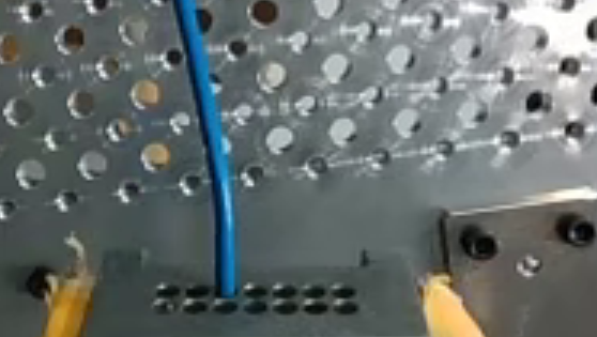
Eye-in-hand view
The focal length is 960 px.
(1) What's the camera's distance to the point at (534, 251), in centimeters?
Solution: Approx. 30.9 cm
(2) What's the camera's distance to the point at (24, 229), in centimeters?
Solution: Approx. 30.3 cm
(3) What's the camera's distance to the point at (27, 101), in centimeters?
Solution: Approx. 29.6 cm
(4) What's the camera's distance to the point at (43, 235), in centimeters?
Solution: Approx. 30.4 cm
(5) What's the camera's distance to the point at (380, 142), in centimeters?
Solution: Approx. 30.4 cm
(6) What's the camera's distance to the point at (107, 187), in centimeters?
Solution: Approx. 30.2 cm
